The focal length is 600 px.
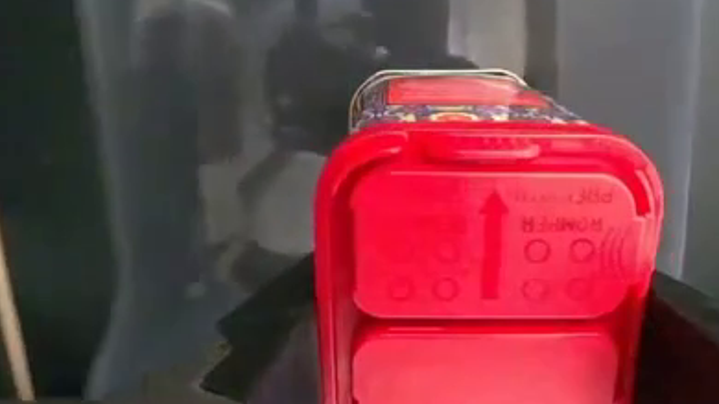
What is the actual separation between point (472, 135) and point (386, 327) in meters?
0.028

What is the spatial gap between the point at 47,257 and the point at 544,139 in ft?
0.695

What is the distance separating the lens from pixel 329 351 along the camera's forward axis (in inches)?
3.31

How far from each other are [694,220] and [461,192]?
17.3cm

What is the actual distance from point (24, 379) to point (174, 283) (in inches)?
3.03

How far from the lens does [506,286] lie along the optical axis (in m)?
0.079

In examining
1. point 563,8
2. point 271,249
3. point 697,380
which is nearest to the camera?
point 697,380

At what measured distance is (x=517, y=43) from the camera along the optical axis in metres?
0.196

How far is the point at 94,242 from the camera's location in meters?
0.229

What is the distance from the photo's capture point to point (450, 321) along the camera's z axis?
0.270 feet

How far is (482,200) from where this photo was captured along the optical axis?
0.249 ft

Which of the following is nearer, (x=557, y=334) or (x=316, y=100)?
(x=557, y=334)

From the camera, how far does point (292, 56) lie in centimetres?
20.3

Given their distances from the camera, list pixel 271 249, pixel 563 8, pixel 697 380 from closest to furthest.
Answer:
pixel 697 380
pixel 563 8
pixel 271 249

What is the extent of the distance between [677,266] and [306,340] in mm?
181

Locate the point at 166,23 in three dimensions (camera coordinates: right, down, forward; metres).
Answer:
(-0.064, -0.060, 0.203)

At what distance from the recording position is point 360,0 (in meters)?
0.196

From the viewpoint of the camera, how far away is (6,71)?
0.213 m

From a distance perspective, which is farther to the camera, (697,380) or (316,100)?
(316,100)

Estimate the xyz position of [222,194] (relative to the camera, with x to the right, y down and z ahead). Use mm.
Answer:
(-49, -3, 219)

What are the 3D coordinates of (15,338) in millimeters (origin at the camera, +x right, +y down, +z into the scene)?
(-132, 53, 244)

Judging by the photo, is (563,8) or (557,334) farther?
(563,8)

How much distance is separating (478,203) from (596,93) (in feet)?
0.475
